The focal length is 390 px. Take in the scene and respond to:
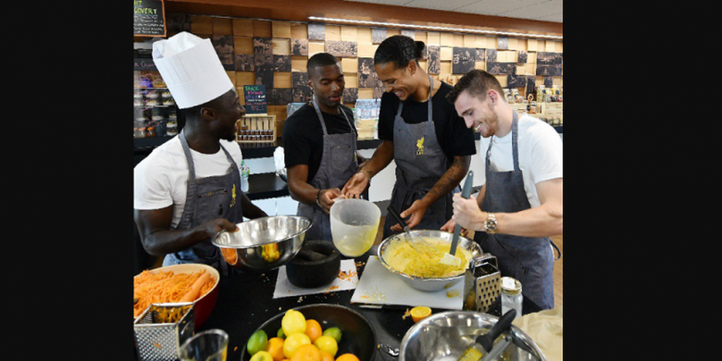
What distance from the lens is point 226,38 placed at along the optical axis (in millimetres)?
5320

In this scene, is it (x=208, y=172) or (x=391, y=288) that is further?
(x=208, y=172)

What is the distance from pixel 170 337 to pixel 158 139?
13.0ft

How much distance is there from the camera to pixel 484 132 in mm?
2010

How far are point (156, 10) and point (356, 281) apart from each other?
432 cm

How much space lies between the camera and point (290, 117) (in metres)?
2.53

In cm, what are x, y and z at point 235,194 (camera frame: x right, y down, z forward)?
(-67, 7, 206)

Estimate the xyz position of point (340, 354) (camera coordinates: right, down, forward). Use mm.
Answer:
(-62, 529, 1174)

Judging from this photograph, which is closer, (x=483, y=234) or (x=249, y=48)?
(x=483, y=234)

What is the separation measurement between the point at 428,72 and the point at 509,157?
5.18 metres

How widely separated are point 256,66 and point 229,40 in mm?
473

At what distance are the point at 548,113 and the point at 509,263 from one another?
552 cm

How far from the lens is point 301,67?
581 centimetres

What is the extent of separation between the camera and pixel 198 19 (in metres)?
5.14

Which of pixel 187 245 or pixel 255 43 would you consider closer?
pixel 187 245

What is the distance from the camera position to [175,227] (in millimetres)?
1864

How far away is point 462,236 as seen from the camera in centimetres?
186

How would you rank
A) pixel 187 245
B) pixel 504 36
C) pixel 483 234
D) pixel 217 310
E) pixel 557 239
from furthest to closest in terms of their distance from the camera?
pixel 504 36 → pixel 557 239 → pixel 483 234 → pixel 187 245 → pixel 217 310

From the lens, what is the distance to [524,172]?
185 centimetres

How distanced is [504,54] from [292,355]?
7.66 metres

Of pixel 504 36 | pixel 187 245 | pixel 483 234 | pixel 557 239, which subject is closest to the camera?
pixel 187 245

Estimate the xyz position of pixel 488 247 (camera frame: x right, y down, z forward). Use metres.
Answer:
(0.66, 0.35, 2.02)

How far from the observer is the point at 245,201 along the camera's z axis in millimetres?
2236
